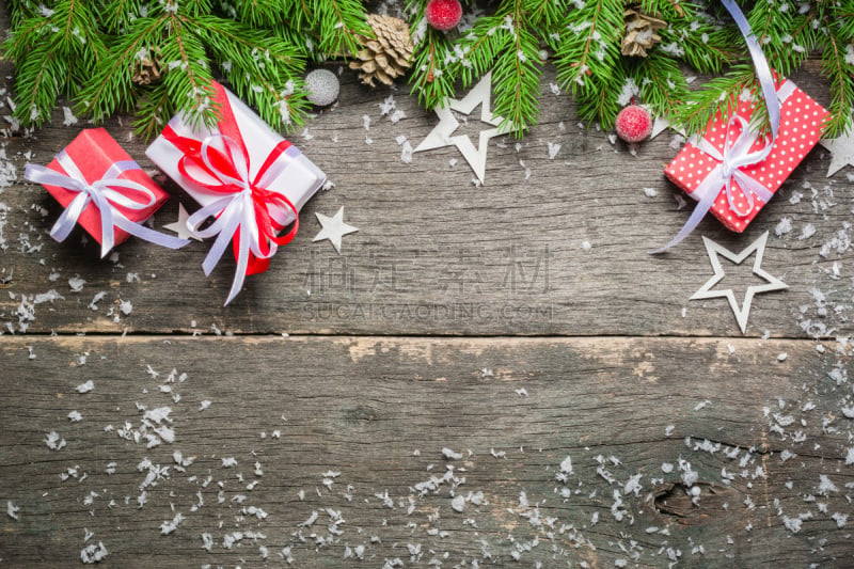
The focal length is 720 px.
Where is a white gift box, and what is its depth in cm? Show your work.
Pixel: (258, 152)
Edges: (158, 137), (325, 179)
Apparent size = sqrt((325 - 158)^2 + (179 - 137)^2) = 172 px
Physical size: about 12.5 cm
Depth = focal length * physical size / apparent size = 720 * 12.5 / 172 = 52.3 cm
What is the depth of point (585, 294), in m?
0.56
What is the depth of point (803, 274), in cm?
56.3
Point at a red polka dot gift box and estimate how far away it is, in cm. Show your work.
Pixel: (743, 143)
Edges: (692, 196), (820, 105)
Apparent size = sqrt((820 - 692)^2 + (196 - 105)^2) = 157 px
Physical size: about 11.7 cm
Depth = focal length * physical size / apparent size = 720 * 11.7 / 157 = 53.7 cm
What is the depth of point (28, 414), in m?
0.56
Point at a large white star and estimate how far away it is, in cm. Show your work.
Pixel: (463, 140)
Edges: (456, 146), (491, 74)
Apparent size = sqrt((491 - 456)^2 + (146 - 74)^2) = 80 px
Physical size: about 6.2 cm
Depth = focal length * physical size / apparent size = 720 * 6.2 / 80 = 55.8 cm
